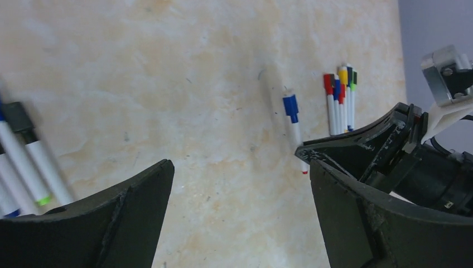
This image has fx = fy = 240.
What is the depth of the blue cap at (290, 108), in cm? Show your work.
Physical size ≈ 3.4 cm
Endpoints: (288, 96), (294, 123)
Size in pixels = √((294 − 288)² + (123 − 96)²) = 28 px
Depth = focal length × physical size / size in pixels = 240 × 3.4 / 28 = 29.1 cm
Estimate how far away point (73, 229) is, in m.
0.060
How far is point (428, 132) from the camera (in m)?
0.200
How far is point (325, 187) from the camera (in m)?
0.121
